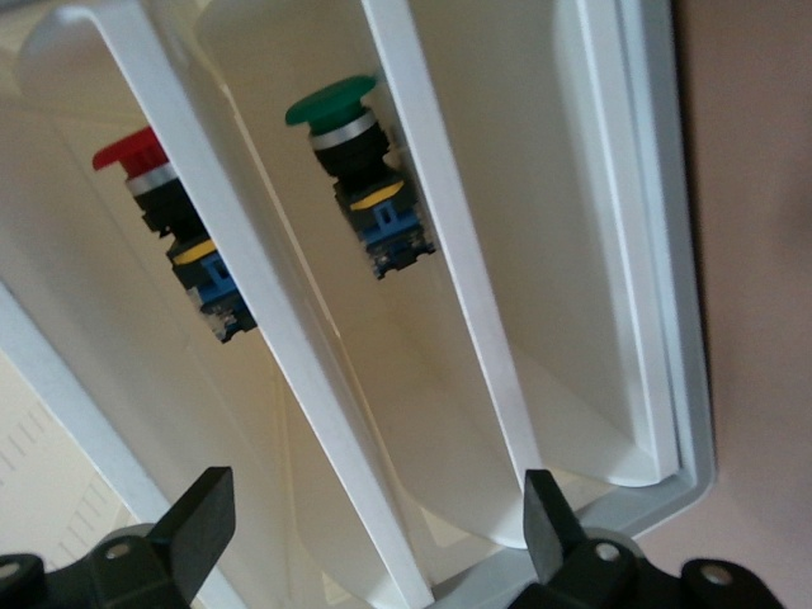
With pixel x increasing to the right, is the red-capped button at (133, 157)'s x-coordinate minus the image centre's x positive or negative?
Answer:
Negative
If this camera image were flipped horizontally twice, which side of the green-capped button at (334, 109) would the red-capped button at (133, 157) be on: left or right?
Answer:
Left
